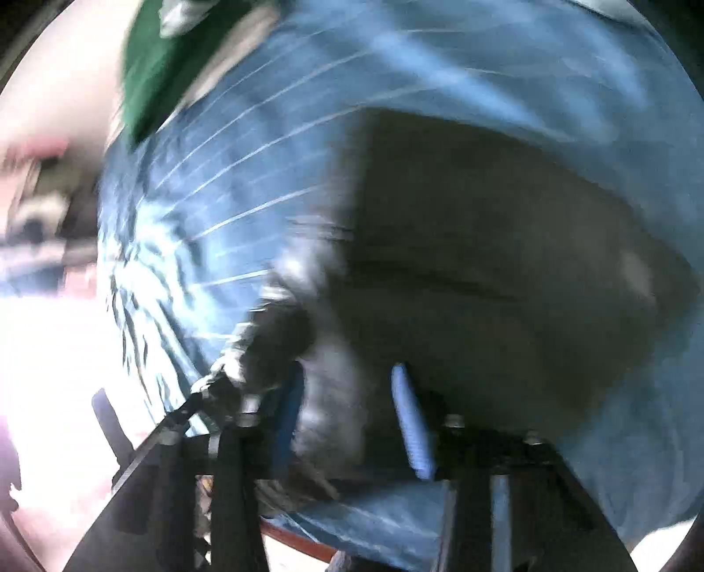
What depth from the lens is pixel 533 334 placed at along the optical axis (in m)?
0.169

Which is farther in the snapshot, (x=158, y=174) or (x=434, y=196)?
(x=158, y=174)

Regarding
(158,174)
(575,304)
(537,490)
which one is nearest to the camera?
(537,490)

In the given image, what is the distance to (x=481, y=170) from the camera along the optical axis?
0.169 meters

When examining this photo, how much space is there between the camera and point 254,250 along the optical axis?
0.286 metres

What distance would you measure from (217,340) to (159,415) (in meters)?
0.391

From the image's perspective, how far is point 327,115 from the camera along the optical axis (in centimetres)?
21.3

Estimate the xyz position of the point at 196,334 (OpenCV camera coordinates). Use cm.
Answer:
(-23.0, 5.9, 37.3)

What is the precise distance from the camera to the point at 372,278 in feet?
0.675

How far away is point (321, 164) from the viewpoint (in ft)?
0.748

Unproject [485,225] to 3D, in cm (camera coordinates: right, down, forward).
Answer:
(10.2, -5.1, 17.5)

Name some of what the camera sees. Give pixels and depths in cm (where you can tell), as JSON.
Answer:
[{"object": "bedspread", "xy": [219, 198]}, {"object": "jacket", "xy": [484, 263], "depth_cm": 18.0}]

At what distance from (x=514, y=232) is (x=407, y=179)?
0.297 ft

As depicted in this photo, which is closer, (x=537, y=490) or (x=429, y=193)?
(x=537, y=490)

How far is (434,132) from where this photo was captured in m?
0.177

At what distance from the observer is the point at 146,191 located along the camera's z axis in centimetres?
41.7

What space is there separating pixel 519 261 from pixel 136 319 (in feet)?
2.337

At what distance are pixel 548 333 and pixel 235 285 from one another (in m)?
0.325
